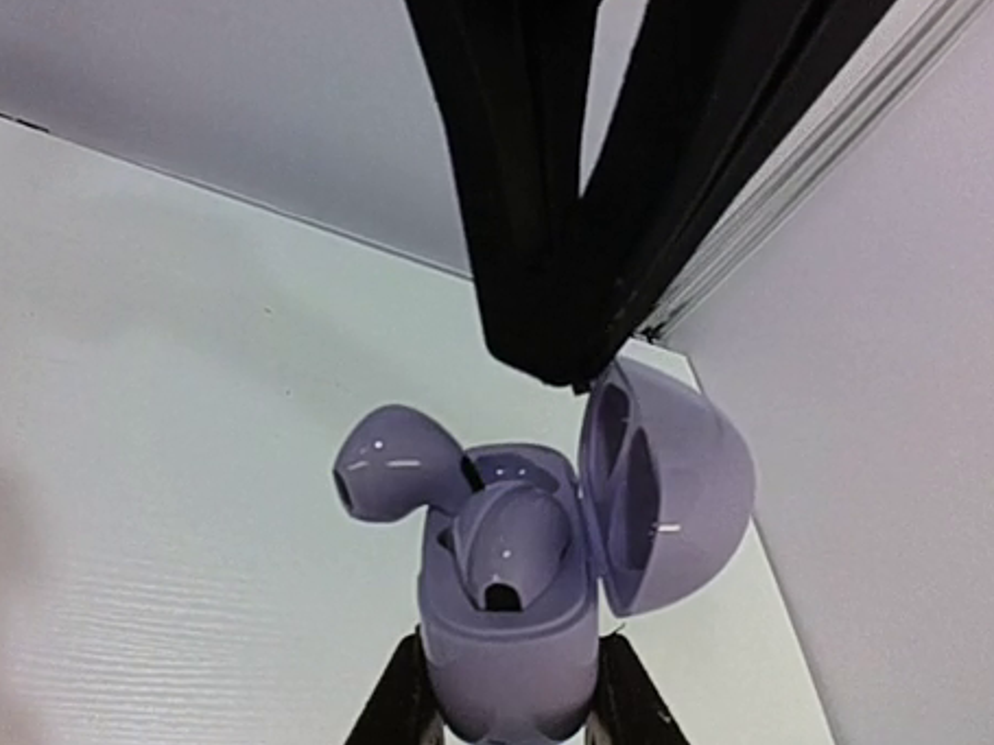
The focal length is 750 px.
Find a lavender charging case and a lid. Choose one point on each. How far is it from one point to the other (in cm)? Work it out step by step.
Lavender charging case: pixel (658, 503), depth ~ 8.1 cm
Lid: pixel (663, 459), depth ~ 8.4 cm
Difference in the image plane ~ 0.5 cm
Depth difference = 8.4 - 8.1 = 0.3 cm
Total distance = sqrt(difference in the image plane**2 + depth difference**2) = sqrt(0.5**2 + 0.3**2) = 0.6 cm
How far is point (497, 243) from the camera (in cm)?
9.7
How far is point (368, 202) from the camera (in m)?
0.645
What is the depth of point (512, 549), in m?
0.079
